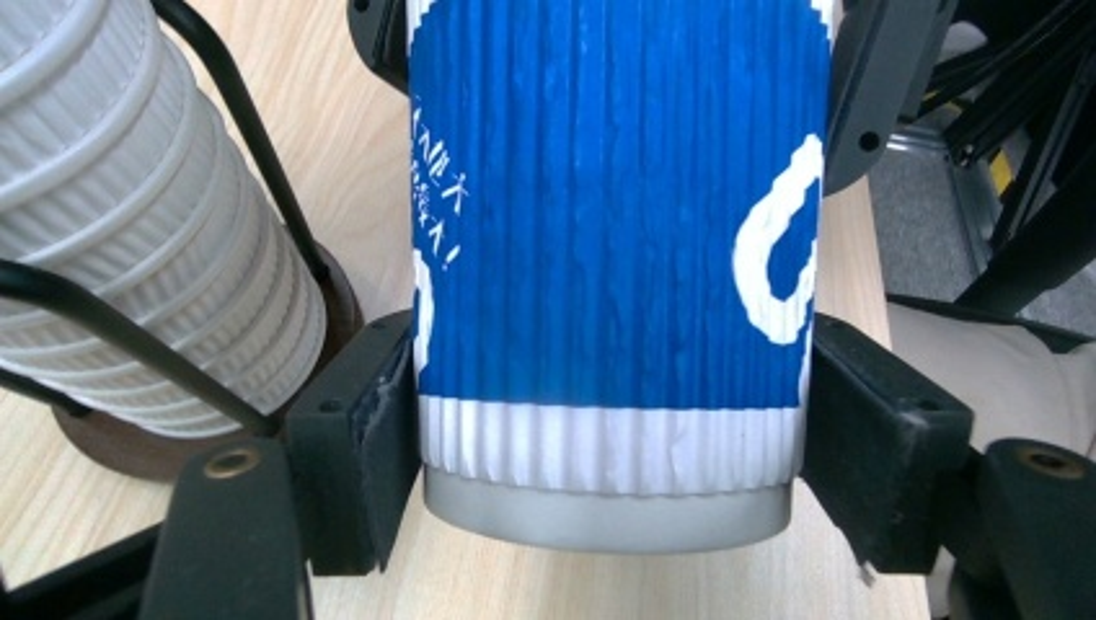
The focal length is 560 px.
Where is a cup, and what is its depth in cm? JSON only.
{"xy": [619, 120], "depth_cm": 6.0}
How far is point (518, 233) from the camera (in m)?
0.063
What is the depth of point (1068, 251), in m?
0.421
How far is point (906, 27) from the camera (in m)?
0.087
